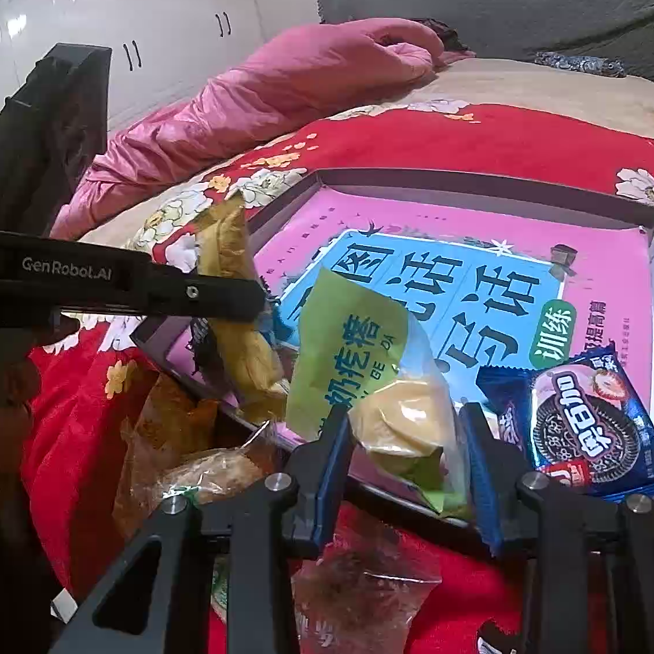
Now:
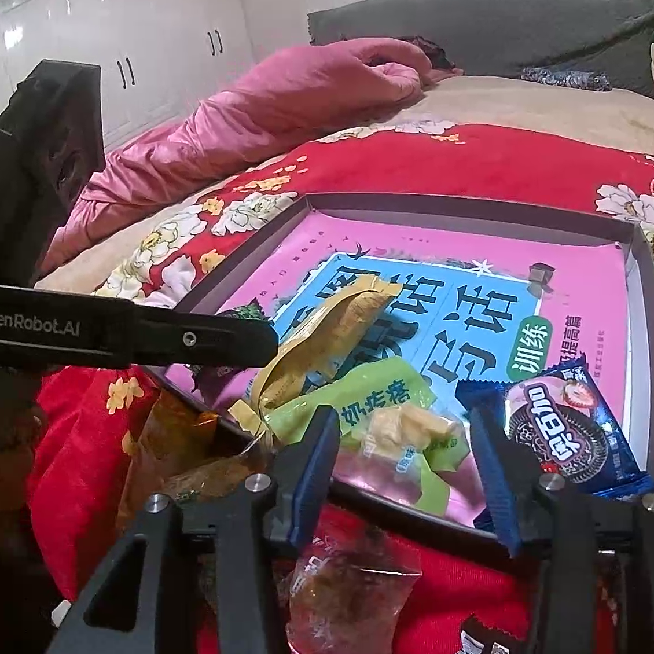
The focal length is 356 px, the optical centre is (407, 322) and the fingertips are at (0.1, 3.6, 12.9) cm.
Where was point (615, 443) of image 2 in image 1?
[647, 439]
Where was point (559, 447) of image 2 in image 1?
[590, 442]
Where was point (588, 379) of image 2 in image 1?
[618, 368]
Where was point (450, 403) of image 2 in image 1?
[470, 391]
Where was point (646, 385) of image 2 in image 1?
out of view
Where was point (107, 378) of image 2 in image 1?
[106, 361]
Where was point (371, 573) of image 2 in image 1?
[385, 579]
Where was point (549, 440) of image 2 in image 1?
[579, 434]
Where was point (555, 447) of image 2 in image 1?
[585, 442]
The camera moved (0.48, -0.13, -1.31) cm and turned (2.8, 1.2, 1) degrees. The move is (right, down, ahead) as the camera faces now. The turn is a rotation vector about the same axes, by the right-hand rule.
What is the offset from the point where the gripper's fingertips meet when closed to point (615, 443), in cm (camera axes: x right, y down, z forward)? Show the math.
Match in image 1: (647, 439)
Lens distortion: too large to triangulate
Depth by eye ≈ 11.4 cm
Right of the camera ≈ 8.0 cm
Down from the camera ≈ 4.7 cm
Offset = (right, down, depth) - fingertips = (8.0, 4.7, 11.4) - (0.1, 3.6, 12.9) = (7.9, 1.1, -1.5) cm
Would the fingertips close on that exact spot? no
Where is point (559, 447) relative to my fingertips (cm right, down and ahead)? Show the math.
Match in image 1: (590, 442)
Lens distortion: too large to triangulate
Depth by eye ≈ 12.0 cm
Right of the camera ≈ 5.8 cm
Down from the camera ≈ 4.7 cm
Offset = (right, down, depth) - fingertips = (5.8, 4.7, 12.0) - (0.1, 3.6, 12.9) = (5.7, 1.1, -0.9) cm
Would the fingertips close on that exact spot? no
